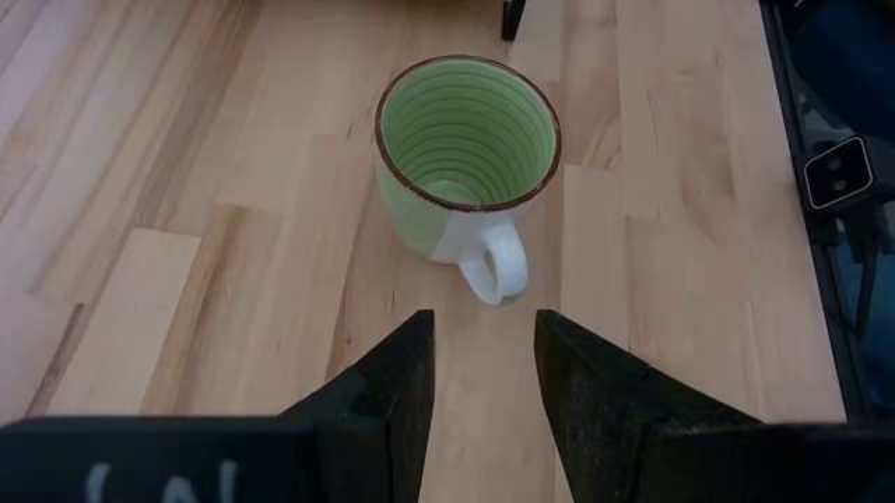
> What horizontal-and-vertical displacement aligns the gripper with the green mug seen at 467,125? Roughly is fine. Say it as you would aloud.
Zero centimetres left; four centimetres up.
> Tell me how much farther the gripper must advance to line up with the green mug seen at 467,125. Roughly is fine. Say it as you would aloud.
Sixteen centimetres.
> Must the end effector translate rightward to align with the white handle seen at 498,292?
Yes.
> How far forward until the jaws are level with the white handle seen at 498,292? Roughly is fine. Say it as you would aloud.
Ten centimetres.
